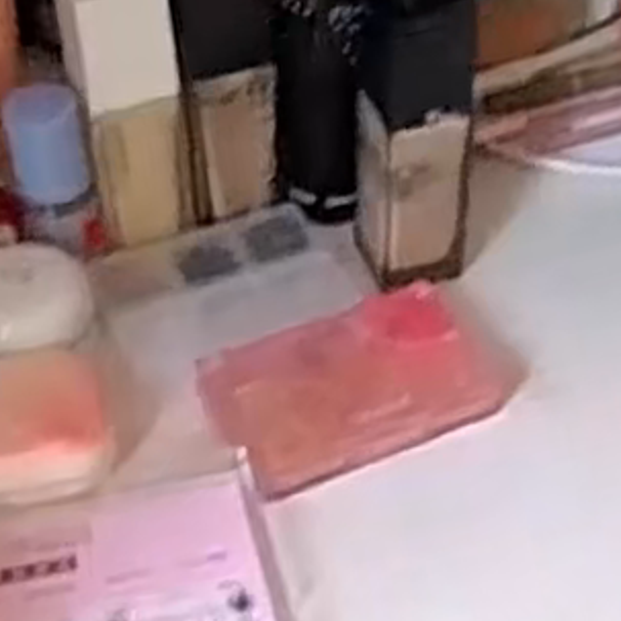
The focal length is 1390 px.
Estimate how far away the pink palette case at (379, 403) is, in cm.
44.8
